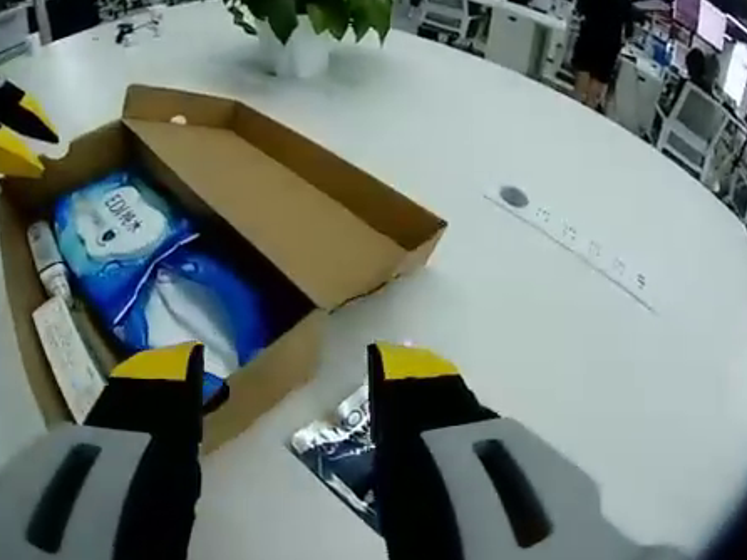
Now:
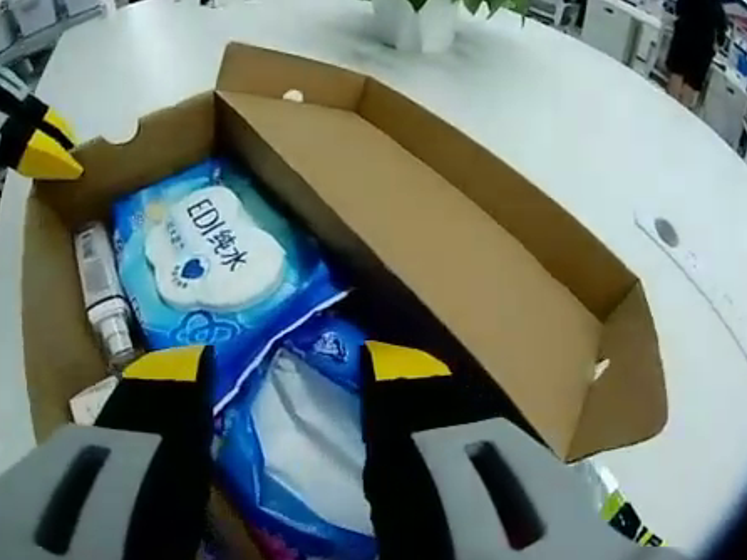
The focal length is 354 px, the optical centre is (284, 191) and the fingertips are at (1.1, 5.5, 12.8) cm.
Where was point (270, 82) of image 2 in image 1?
[161, 111]
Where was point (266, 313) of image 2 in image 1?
[153, 252]
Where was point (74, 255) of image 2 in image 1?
[27, 240]
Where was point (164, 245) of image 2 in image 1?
[90, 226]
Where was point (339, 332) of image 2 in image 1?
[197, 259]
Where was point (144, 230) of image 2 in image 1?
[75, 218]
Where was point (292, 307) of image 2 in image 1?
[168, 246]
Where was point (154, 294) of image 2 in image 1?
[84, 255]
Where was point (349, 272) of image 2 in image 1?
[205, 227]
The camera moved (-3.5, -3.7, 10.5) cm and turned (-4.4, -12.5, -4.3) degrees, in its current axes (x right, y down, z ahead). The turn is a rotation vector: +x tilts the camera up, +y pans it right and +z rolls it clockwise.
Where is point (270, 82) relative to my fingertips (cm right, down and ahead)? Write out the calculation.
Same point in image 1: (161, 111)
Lens distortion: too large to triangulate
Estimated depth ≈ 27.8 cm
Right of the camera ≈ -1.1 cm
Down from the camera ≈ -8.8 cm
From the fingertips = (right, down, depth) - fingertips = (-1.1, -8.8, 27.8) - (1.1, 5.5, 12.8) = (-2.2, -14.3, 15.0) cm
Between the fingers? no
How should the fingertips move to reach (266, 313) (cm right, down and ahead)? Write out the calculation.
Same point in image 1: (153, 252)
Lens distortion: small
Without the rotation = (153, 252) rotated by (4.4, 12.5, 4.3) degrees = (233, 215)
Disparity in y = 215 - 313 = -98 px
Pixels from centre = 215 - 191 = 24 px
Depth = (focal length · move down - pixels from centre · move ahead) / disparity = (354 · (-3.7) - 24 · 10.5) / (-98) = (-1309.8 - 252) / (-98) = -1561.8 / (-98) = 15.9 cm
Right of the camera ≈ -0.8 cm
Down from the camera ≈ 5.7 cm
From the fingertips = (right, down, depth) - fingertips = (-0.8, 5.7, 15.9) - (1.1, 5.5, 12.8) = (-1.9, 0.2, 3.1) cm
Between the fingers? no
